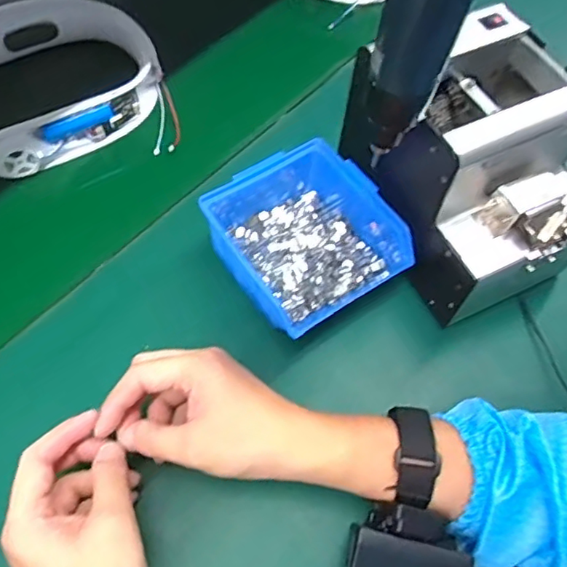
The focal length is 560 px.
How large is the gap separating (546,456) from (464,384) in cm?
12.6

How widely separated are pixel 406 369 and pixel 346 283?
8.5 centimetres

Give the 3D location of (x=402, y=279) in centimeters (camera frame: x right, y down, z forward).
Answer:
(9.9, -0.3, 46.8)

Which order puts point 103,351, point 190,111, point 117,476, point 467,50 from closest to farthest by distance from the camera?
1. point 117,476
2. point 467,50
3. point 103,351
4. point 190,111

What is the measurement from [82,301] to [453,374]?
320 millimetres

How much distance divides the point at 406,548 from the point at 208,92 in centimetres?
45.1

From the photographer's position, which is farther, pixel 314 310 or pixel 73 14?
pixel 73 14

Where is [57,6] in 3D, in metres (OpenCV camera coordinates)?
(-0.238, -0.291, 0.590)

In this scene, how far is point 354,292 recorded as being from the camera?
1.474ft

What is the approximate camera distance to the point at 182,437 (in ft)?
1.090

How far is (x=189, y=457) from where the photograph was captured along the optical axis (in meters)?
0.331

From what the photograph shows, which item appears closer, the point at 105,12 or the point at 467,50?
the point at 467,50

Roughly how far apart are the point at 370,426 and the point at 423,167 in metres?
0.182

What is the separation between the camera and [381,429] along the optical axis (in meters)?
0.350

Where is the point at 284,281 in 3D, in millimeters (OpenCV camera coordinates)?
(1, -2, 453)

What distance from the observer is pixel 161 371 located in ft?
1.115

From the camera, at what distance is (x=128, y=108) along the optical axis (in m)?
0.559

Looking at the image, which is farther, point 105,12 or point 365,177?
point 105,12

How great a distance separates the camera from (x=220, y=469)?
33.3 cm

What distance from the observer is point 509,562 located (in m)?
0.333

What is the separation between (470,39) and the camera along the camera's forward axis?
0.433m

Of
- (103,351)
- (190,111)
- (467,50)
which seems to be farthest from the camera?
(190,111)

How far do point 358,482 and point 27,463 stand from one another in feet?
0.651
